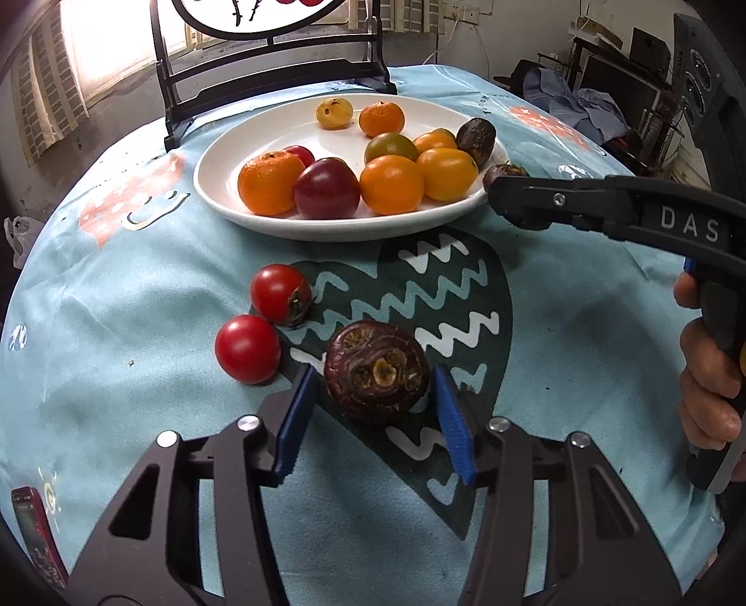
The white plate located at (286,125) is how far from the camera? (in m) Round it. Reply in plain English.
The depth of the white plate located at (286,125) is 0.26 m.
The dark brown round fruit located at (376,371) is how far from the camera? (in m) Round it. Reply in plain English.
The depth of the dark brown round fruit located at (376,371) is 0.11 m.
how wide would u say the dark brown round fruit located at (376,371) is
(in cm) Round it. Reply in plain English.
To grasp the dark brown round fruit located at (376,371), the gripper must open about 4 cm.
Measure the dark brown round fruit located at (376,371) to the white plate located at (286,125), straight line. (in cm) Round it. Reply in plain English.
From the dark brown round fruit located at (376,371) to the white plate located at (286,125) it is 28 cm.
